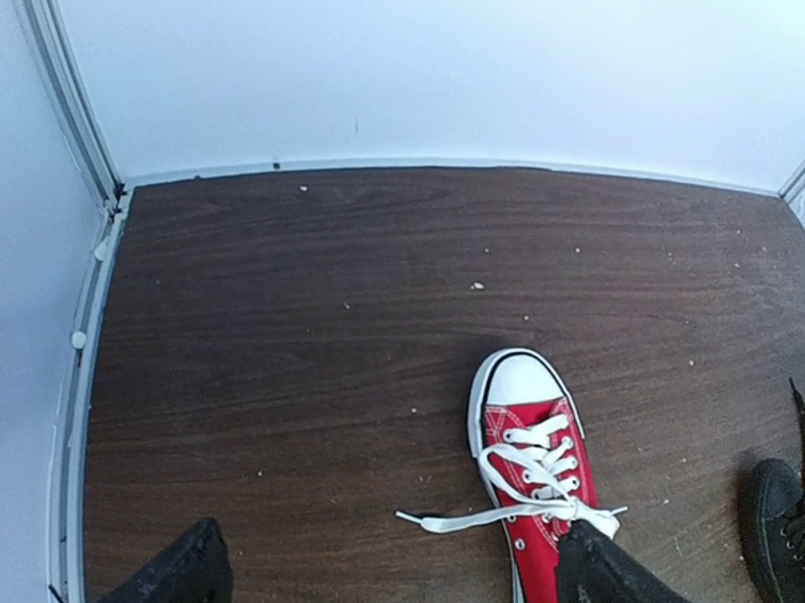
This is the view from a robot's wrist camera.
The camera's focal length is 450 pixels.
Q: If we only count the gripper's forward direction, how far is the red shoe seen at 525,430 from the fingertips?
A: 18.2 centimeters
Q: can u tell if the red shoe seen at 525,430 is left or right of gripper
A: right
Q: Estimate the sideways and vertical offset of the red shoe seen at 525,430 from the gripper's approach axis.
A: right 9.4 centimeters / down 11.2 centimeters
